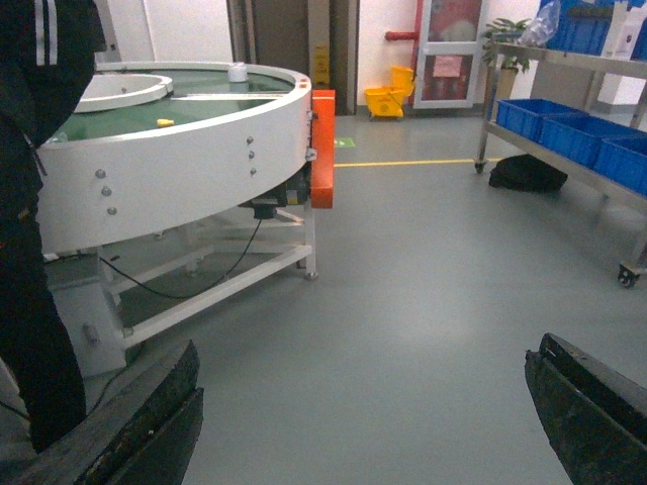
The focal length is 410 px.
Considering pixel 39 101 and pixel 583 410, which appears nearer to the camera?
pixel 583 410

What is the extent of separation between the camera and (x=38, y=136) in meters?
0.797

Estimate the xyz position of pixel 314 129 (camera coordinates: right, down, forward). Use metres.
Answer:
(-0.068, -0.464, 1.503)

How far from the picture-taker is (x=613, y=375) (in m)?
0.079

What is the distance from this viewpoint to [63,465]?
6.2cm

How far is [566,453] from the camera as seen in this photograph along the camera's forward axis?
0.098 metres

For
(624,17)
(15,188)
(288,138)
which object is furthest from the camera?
(624,17)

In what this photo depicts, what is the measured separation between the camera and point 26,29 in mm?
690

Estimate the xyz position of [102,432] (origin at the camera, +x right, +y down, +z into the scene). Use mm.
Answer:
(-38, 29, 68)

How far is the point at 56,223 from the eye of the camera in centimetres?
90.1

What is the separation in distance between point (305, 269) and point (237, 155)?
876 mm

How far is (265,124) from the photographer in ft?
3.832

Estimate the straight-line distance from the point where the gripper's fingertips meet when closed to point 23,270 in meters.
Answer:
0.904

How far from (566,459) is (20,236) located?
0.906 m

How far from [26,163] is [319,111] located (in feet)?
3.232

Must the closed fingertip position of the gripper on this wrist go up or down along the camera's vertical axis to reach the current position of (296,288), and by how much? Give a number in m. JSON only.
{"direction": "down", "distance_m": 0.124}

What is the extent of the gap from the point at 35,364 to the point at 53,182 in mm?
393

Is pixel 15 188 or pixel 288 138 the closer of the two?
pixel 15 188

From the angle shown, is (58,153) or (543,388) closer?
(543,388)

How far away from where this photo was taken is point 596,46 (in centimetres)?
205.6

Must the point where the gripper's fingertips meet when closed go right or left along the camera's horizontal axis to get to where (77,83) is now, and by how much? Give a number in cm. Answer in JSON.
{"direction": "left", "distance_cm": 50.7}

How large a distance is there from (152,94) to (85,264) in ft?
2.258

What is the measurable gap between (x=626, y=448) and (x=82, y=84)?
0.990 meters

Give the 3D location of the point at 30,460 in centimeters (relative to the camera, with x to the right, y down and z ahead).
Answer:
(-83.5, 56.3, 113.6)

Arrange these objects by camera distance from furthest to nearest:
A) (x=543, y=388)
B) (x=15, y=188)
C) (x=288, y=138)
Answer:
(x=288, y=138) > (x=15, y=188) > (x=543, y=388)

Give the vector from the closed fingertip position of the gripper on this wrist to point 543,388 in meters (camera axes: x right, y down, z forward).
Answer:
(0.044, 0.011, 0.004)

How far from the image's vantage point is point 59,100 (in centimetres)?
77.7
